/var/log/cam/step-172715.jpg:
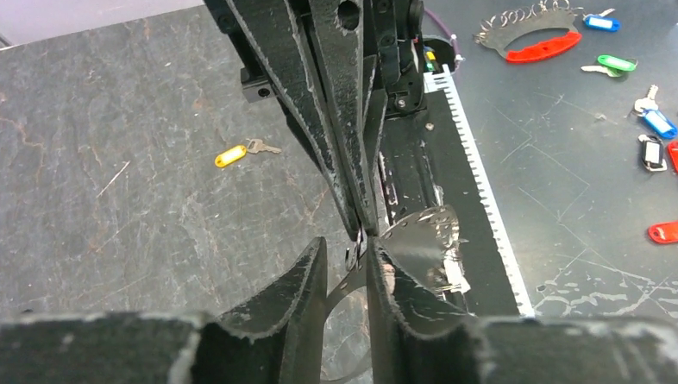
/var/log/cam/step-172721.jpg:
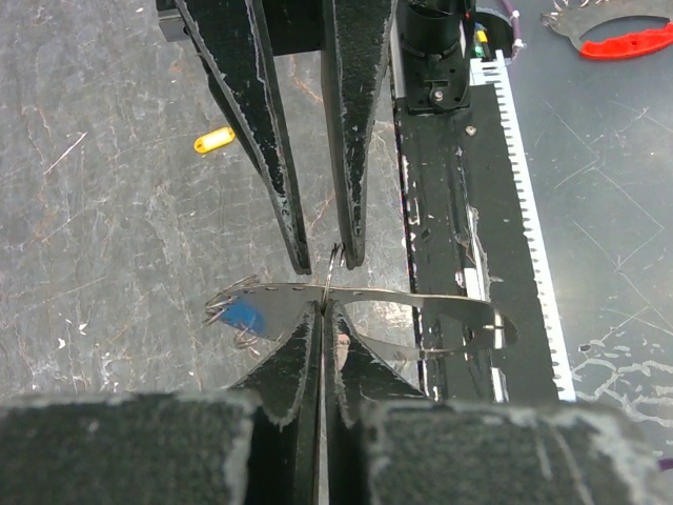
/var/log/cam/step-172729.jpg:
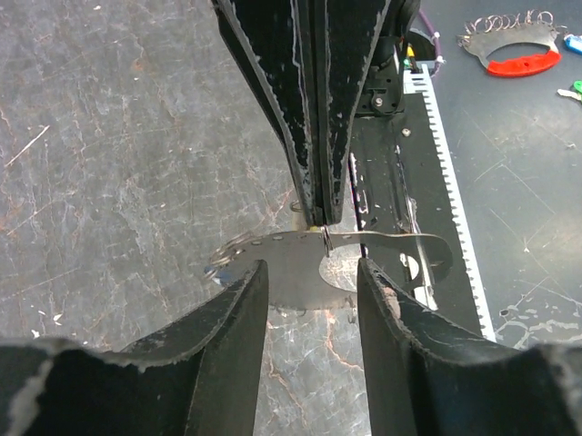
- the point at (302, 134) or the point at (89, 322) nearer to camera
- the point at (302, 134)
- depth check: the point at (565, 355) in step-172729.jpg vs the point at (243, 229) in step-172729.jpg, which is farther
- the point at (243, 229) in step-172729.jpg
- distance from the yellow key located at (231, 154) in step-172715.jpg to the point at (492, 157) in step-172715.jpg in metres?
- 0.360 m
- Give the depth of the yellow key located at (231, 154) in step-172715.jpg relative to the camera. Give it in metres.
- 0.544 m
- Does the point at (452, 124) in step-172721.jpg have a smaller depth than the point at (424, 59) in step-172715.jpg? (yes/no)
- yes
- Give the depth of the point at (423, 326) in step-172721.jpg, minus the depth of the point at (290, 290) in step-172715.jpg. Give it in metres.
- 0.332 m
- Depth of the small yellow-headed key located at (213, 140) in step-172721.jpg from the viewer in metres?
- 0.517 m
